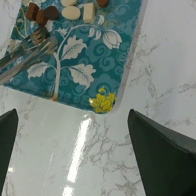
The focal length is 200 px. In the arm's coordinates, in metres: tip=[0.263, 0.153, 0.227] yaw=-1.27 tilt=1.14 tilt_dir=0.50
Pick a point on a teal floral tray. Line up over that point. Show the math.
Teal floral tray: at (116, 40)
Going straight down, the gripper lands at: (121, 126)
Offset right in the image ≈ 0.002 m
Offset up in the image ≈ 0.153 m
Image right, in the arm's axes = (cos(yaw), sin(yaw)) = (cos(-1.27), sin(-1.27)) = (0.296, -0.955)
Image up, in the arm's axes = (-sin(yaw), cos(yaw)) = (0.955, 0.296)
Move = offset right · image right + offset up · image up = 0.002 · (0.296, -0.955) + 0.153 · (0.955, 0.296) = (0.147, 0.043) m
Goal = tip + move = (0.263, 0.153) + (0.147, 0.043) = (0.410, 0.196) m
Length of the move = √(0.147² + 0.043²) = 0.153 m
Lined up already (within 0.02 m)? 0.153 ≥ 0.02, so no
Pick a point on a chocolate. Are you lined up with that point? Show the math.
Chocolate: at (71, 12)
Going straight down, the gripper lands at: (121, 126)
Offset right in the image ≈ -0.080 m
Offset up in the image ≈ 0.222 m
Image right, in the arm's axes = (cos(yaw), sin(yaw)) = (cos(-1.27), sin(-1.27)) = (0.296, -0.955)
Image up, in the arm's axes = (-sin(yaw), cos(yaw)) = (0.955, 0.296)
Move = offset right · image right + offset up · image up = -0.080 · (0.296, -0.955) + 0.222 · (0.955, 0.296) = (0.188, 0.142) m
Goal = tip + move = (0.263, 0.153) + (0.188, 0.142) = (0.451, 0.295) m
Length of the move = √(0.188² + 0.142²) = 0.236 m
Lined up (within 0.02 m)? 0.236 ≥ 0.02, so no
